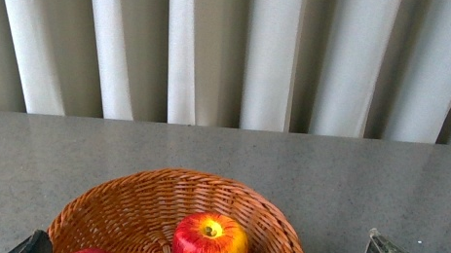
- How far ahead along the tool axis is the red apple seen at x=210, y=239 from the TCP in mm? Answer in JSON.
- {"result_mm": 178}
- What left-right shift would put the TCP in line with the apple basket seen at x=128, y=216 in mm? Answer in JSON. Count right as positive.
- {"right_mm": -55}
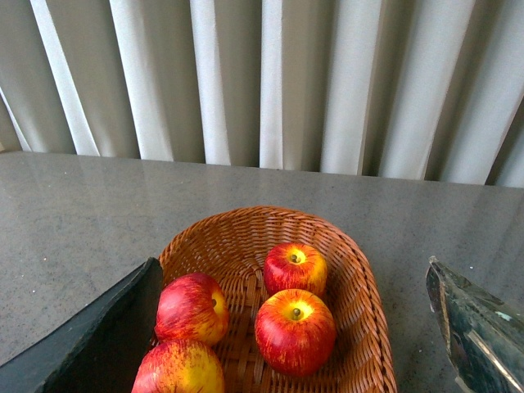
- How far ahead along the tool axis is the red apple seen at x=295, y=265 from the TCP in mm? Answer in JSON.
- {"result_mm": 179}
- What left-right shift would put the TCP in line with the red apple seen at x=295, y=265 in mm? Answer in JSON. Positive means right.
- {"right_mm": 27}
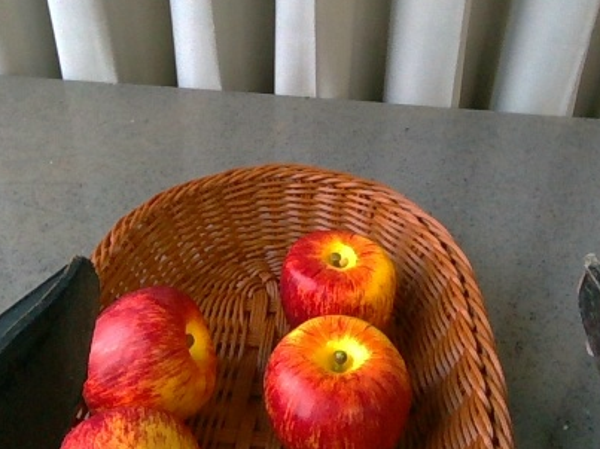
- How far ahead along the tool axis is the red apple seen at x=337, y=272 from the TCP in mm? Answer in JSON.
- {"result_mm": 180}
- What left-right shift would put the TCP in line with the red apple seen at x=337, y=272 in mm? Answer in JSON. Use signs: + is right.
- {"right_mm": 25}
